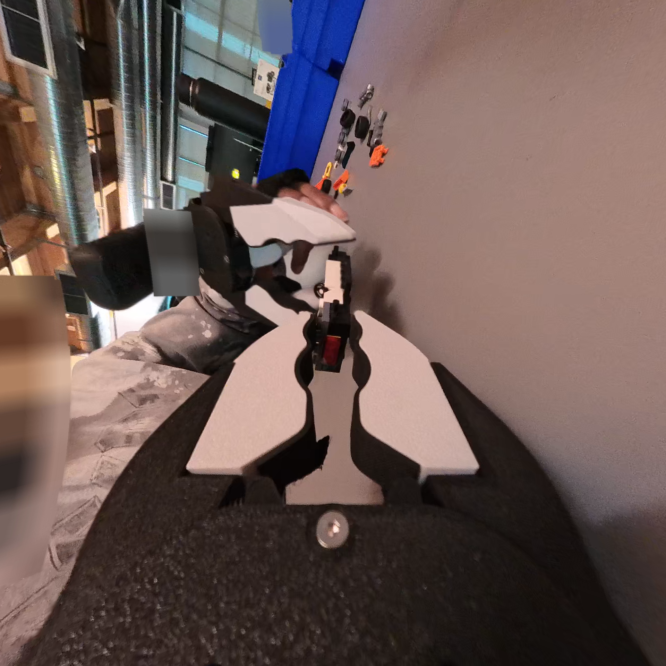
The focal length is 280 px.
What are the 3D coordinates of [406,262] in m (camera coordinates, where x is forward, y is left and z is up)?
(0.193, -0.051, 0.048)

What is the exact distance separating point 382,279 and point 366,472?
168mm

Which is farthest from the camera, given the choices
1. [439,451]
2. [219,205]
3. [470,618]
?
[219,205]

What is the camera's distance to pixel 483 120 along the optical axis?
149mm

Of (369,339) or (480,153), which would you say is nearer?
(369,339)

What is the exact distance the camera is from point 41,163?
3334mm

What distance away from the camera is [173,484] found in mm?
60

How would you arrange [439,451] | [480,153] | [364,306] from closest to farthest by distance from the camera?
1. [439,451]
2. [480,153]
3. [364,306]

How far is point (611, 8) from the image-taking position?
100 mm

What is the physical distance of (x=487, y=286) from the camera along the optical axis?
0.415ft

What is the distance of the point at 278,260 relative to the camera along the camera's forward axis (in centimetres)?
25.4

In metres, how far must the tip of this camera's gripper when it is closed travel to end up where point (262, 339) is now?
0.048

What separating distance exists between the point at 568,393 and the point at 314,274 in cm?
25.0

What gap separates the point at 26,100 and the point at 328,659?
4.874m

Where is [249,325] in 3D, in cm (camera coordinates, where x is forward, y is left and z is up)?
(47.6, 14.1, 1.3)

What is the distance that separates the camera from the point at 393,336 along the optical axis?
0.354 ft

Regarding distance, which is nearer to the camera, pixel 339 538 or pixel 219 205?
pixel 339 538

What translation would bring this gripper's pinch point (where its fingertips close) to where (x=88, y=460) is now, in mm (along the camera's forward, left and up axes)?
(176, 280, -154)

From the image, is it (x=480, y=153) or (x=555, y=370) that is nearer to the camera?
(x=555, y=370)

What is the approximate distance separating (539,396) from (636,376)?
0.087 ft

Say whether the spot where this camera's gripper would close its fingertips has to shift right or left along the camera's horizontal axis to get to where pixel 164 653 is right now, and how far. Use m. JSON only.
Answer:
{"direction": "left", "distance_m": 0.022}

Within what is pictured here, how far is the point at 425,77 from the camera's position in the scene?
216 millimetres

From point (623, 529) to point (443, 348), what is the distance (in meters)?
0.086

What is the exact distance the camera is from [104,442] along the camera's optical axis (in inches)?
13.23

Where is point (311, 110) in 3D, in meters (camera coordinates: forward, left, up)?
(0.512, 0.040, 0.407)

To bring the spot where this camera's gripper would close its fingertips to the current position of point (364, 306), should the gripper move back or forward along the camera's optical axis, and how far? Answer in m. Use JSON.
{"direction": "forward", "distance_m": 0.096}

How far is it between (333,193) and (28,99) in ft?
14.850
